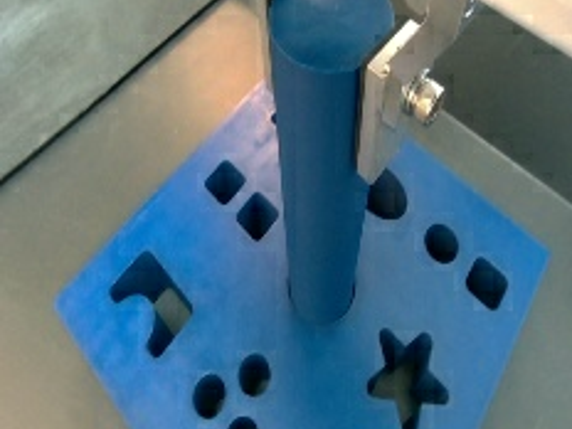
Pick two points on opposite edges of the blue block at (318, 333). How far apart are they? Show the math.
Physical span ≈ 24.7 cm
Edge pixels: (106, 244), (487, 405)
Apparent span = sqrt((487 - 106)^2 + (405 - 244)^2) = 414 px
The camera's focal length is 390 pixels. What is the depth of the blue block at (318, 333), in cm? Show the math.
Depth = focal length * physical span / apparent span = 390 * 24.7 / 414 = 23.3 cm
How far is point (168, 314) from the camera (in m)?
0.283
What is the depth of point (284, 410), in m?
0.213
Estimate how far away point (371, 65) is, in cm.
10.7
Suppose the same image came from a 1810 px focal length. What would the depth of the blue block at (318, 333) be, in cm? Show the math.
Depth = focal length * physical span / apparent span = 1810 * 24.7 / 414 = 108.0 cm
